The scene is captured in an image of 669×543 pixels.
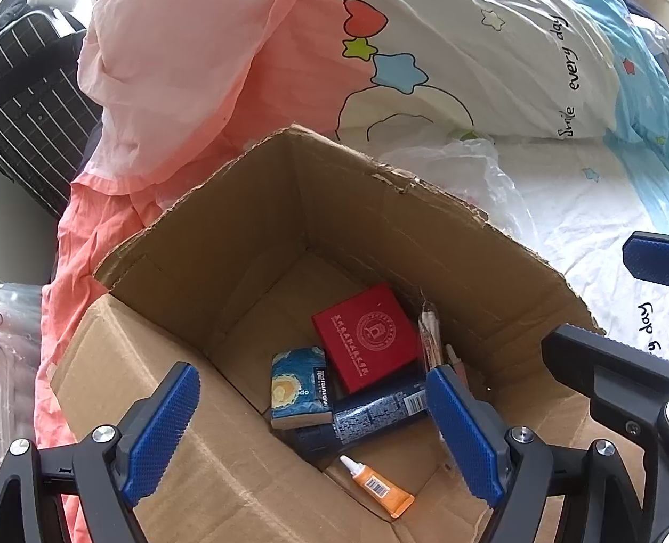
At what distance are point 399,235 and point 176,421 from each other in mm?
175

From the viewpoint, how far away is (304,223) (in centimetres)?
28.9

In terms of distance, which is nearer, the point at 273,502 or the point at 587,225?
the point at 273,502

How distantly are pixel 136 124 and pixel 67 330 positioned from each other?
0.23 metres

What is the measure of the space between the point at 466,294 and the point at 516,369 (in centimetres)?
7.7

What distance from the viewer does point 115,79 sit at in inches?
8.40

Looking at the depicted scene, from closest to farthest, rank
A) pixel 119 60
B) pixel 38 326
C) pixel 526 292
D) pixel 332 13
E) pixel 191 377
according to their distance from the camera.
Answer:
1. pixel 191 377
2. pixel 526 292
3. pixel 119 60
4. pixel 332 13
5. pixel 38 326

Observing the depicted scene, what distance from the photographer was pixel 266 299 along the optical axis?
304 millimetres

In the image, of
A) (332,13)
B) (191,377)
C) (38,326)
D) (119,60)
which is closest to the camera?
(191,377)

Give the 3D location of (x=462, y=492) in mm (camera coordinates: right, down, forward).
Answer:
(89, 147, 171)

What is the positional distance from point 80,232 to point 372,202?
1.211 ft

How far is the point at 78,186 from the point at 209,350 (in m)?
0.32

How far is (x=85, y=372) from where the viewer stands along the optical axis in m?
0.14

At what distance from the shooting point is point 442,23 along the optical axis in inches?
10.36

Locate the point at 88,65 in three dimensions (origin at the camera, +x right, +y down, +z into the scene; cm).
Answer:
(-24.2, -21.3, 21.0)

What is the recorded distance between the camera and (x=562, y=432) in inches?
4.66

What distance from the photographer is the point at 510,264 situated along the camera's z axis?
16.2 cm

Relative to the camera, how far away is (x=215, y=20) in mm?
203

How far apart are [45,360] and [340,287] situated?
1.146ft

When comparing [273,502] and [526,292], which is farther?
[526,292]

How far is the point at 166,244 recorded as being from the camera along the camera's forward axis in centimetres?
18.1

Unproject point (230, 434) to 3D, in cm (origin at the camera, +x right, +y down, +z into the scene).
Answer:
(-5.4, 8.6, 15.2)
